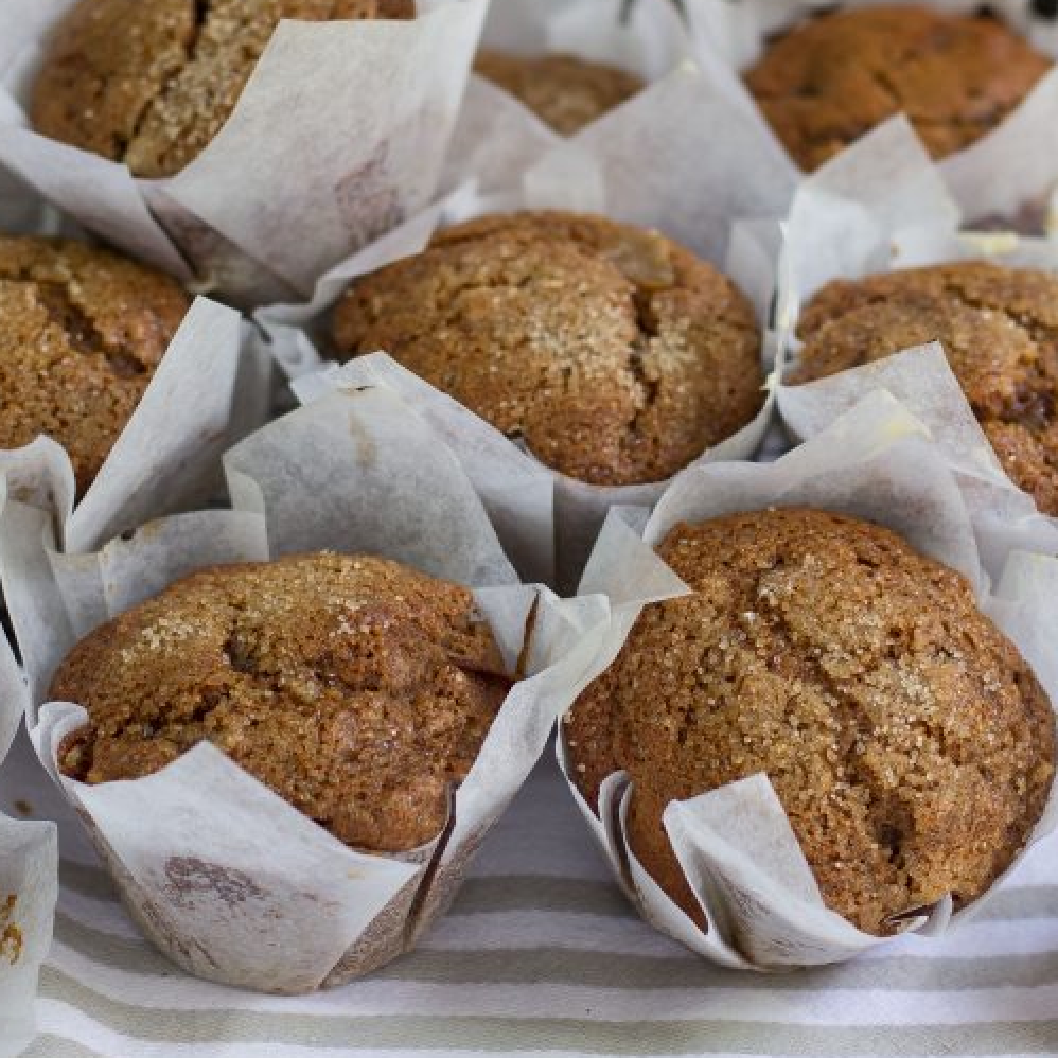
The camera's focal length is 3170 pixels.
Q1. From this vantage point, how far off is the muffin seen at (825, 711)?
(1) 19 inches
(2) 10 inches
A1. 1

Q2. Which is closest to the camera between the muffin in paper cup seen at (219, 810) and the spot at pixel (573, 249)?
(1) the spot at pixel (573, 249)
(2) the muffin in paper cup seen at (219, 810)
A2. 2

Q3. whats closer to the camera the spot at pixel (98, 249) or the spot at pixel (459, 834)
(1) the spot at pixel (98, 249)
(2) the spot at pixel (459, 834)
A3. 2

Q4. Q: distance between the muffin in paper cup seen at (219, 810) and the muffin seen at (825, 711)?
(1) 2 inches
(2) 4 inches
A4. 2

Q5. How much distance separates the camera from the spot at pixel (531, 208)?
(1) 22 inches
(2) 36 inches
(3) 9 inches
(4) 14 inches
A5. 1

